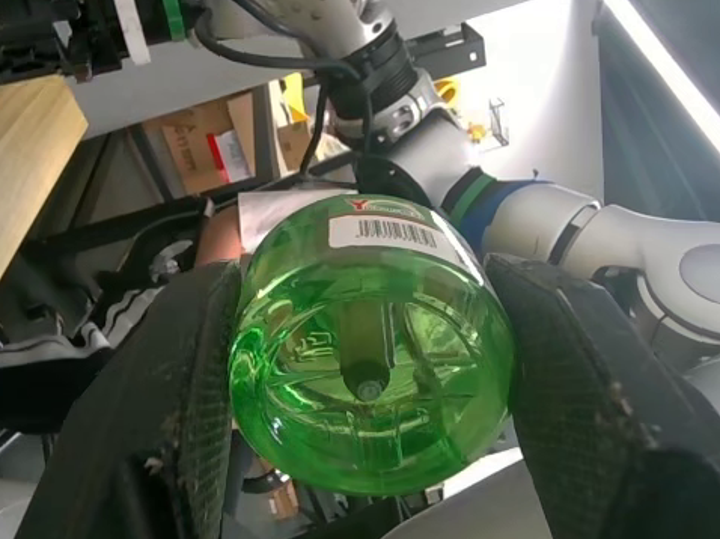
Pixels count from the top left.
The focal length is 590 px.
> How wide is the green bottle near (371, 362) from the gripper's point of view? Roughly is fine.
39 millimetres
